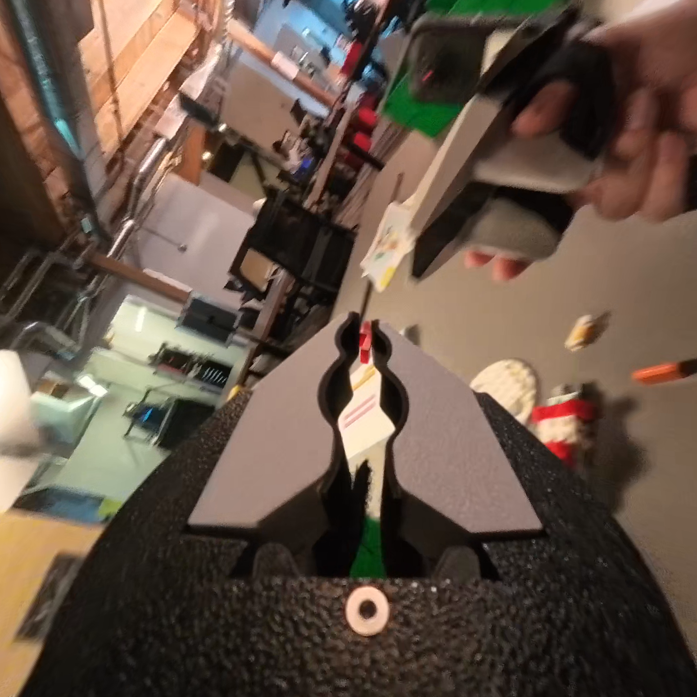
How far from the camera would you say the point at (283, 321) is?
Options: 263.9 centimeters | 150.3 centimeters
263.9 centimeters
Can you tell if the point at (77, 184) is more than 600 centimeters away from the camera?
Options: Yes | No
No
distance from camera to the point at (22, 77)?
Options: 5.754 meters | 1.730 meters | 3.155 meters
3.155 meters
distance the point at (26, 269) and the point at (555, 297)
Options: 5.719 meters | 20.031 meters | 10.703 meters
5.719 meters
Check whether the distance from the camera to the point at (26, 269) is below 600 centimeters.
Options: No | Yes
Yes
